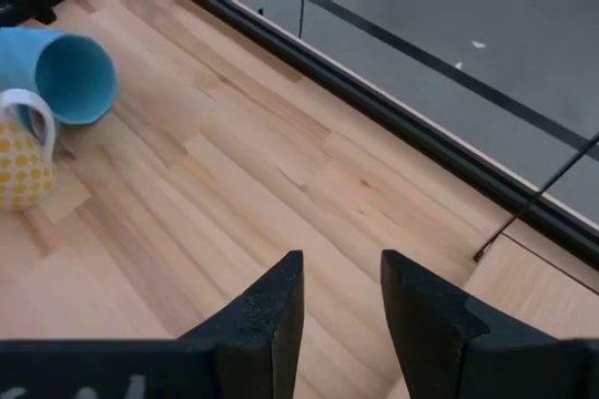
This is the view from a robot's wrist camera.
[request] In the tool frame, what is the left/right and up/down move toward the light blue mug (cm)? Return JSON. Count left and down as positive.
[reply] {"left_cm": 28.2, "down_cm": -6.1}
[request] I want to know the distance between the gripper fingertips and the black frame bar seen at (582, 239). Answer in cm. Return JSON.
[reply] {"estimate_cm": 28.2}
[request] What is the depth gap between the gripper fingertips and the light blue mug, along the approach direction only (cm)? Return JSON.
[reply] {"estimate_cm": 31.8}
